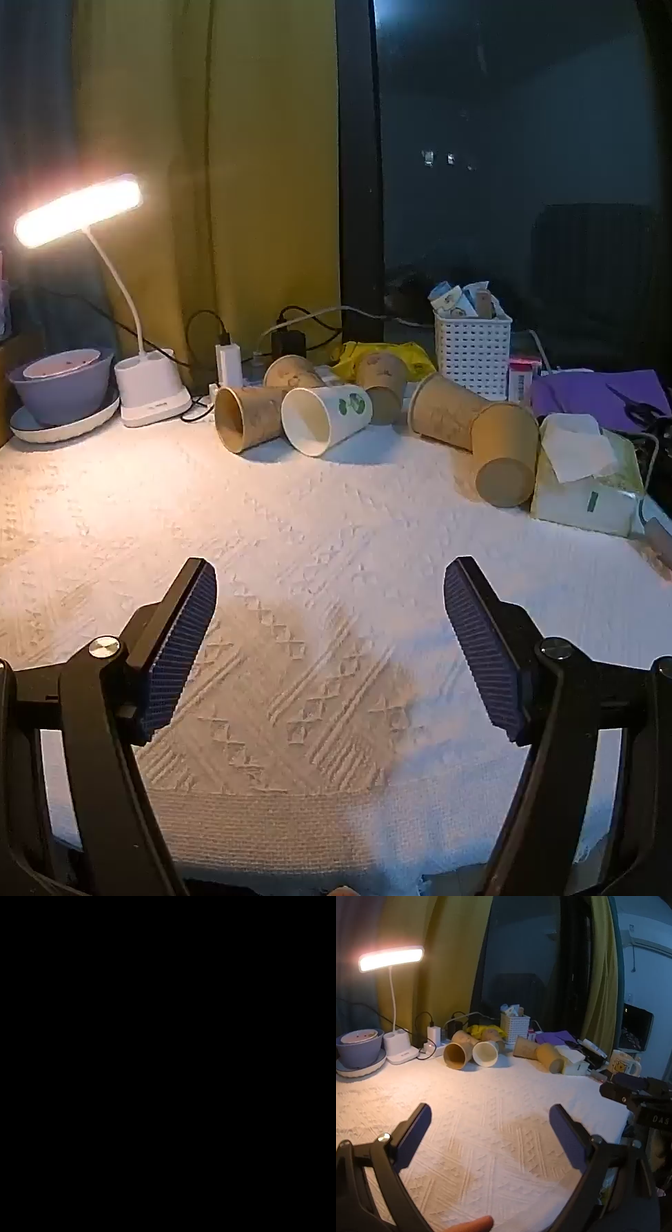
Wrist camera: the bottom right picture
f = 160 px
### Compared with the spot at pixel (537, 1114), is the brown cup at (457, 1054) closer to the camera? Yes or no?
no

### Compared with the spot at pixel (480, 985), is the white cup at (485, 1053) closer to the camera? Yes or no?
yes

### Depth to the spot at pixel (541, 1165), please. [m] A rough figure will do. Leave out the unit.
0.19

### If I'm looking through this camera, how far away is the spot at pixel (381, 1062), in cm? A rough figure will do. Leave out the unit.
32

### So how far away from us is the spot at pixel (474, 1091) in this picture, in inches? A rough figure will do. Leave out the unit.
13

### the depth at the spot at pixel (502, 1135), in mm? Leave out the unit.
236

